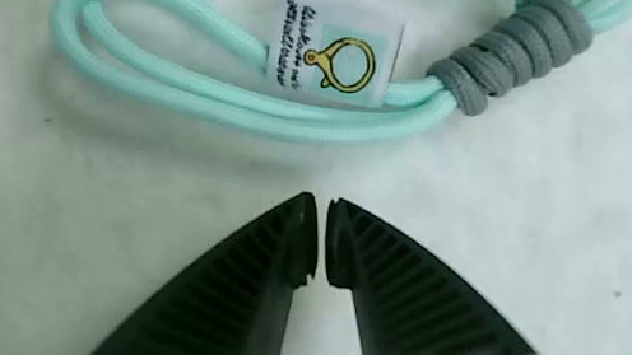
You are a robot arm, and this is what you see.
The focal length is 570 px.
[request] Find the true width of the grey wrap at (512, 56).
[reply] 17 millimeters
[request] Could you work out the distance between the white label at (330, 56) and the grey wrap at (512, 56)?
Options: 45 millimeters | 26 millimeters
[reply] 45 millimeters
[request] From the camera, how far is the grey wrap at (512, 56)?
Options: 637 millimeters | 1349 millimeters | 301 millimeters | 142 millimeters
[reply] 142 millimeters
[request] What's the span of the grey wrap at (512, 56) along its longest direction?
Options: 36 millimeters | 57 millimeters | 23 millimeters
[reply] 36 millimeters
